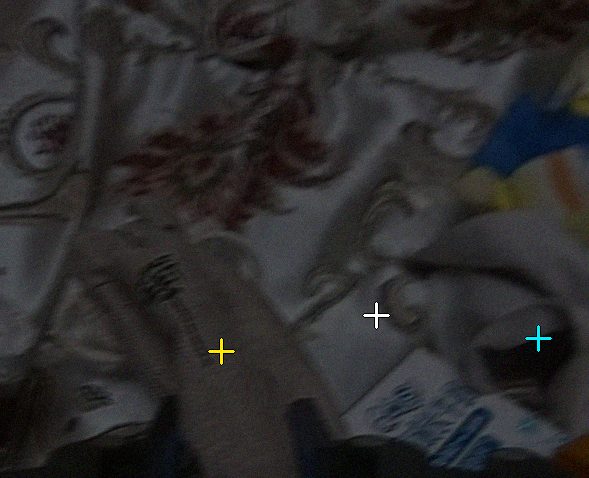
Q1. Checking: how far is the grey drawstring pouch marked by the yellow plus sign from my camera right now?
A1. Approximately 13.3 cm.

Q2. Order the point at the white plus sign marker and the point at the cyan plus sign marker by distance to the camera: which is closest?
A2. The point at the cyan plus sign marker.

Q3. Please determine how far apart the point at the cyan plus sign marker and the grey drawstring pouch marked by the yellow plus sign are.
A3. Approximately 11.1 cm.

